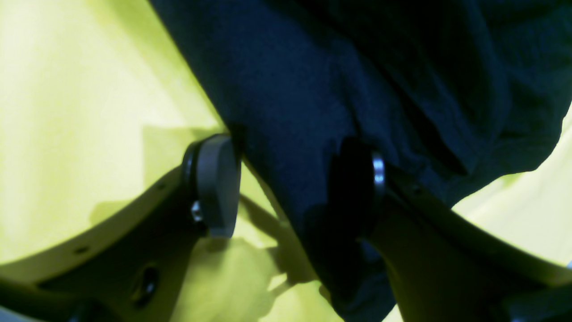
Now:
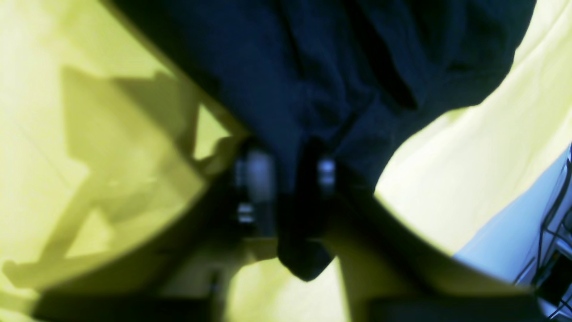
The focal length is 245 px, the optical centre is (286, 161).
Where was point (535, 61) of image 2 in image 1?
out of view
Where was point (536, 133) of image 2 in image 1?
out of view
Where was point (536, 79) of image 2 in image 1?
out of view
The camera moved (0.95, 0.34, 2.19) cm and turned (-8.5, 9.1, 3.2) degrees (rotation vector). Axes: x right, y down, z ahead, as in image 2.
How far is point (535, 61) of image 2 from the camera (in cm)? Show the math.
Match in image 1: out of view, so can't triangulate
Depth by eye ≈ 21.3 cm
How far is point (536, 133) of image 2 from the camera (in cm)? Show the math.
Match in image 1: out of view, so can't triangulate
Depth by eye ≈ 28.8 cm
